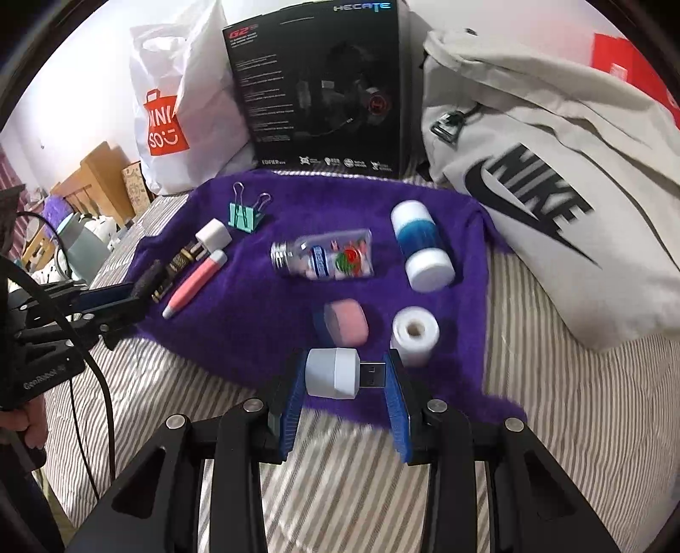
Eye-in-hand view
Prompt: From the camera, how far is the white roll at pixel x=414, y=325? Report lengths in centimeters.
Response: 16.0 centimeters

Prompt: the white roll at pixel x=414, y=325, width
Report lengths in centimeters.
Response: 2.9 centimeters

